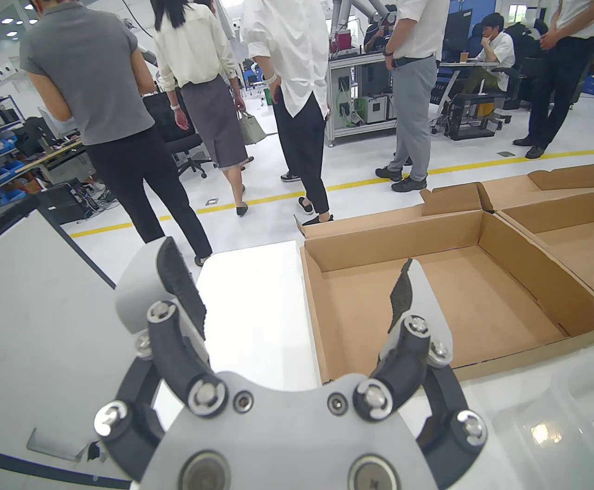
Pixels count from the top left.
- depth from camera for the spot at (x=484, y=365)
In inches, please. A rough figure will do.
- 8 inches
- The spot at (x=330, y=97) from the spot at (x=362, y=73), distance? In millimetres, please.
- 672 millimetres
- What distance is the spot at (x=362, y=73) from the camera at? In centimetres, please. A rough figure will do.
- 277 centimetres
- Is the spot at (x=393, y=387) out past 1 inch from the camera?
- yep
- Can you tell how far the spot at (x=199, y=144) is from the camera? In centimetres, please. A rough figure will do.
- 286 centimetres
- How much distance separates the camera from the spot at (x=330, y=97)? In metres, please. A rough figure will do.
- 2.59 metres
